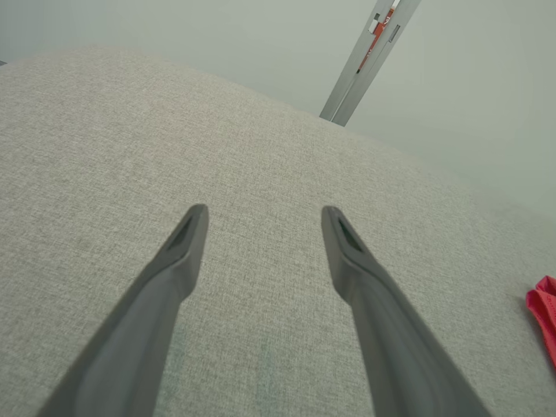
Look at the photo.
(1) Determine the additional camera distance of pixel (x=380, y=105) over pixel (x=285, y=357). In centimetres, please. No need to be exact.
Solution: 55 cm.
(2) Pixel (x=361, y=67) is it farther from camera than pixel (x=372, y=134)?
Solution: No.
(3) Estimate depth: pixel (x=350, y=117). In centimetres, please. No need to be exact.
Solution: 73 cm.
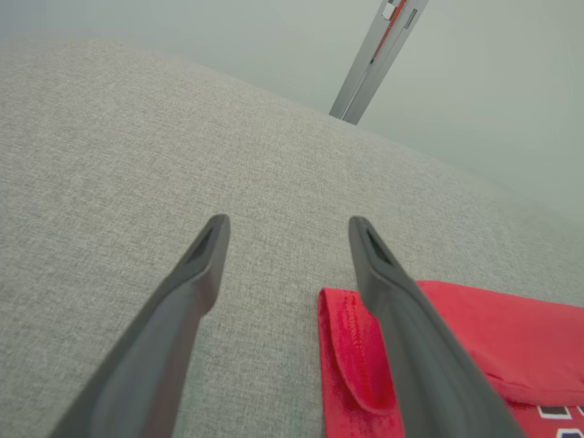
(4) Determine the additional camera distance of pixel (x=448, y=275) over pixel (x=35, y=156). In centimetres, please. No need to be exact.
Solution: 6 cm.
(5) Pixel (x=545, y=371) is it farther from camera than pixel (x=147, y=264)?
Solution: Yes.
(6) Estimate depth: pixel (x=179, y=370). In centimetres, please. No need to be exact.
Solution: 7 cm.
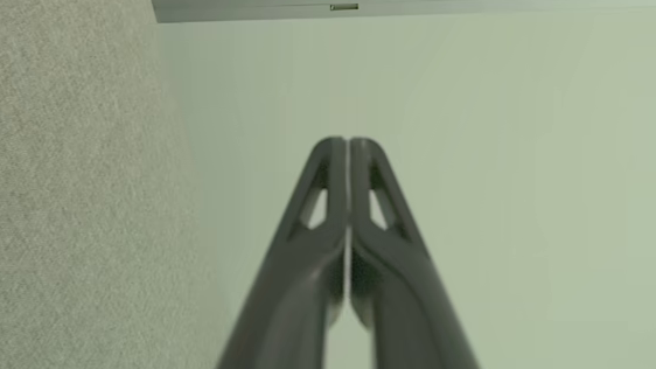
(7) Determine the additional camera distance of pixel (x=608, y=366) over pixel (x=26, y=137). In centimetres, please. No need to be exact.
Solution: 86 cm.
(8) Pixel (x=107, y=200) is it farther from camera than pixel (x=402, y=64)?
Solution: No.
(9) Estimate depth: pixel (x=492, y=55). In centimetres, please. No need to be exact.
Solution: 72 cm.
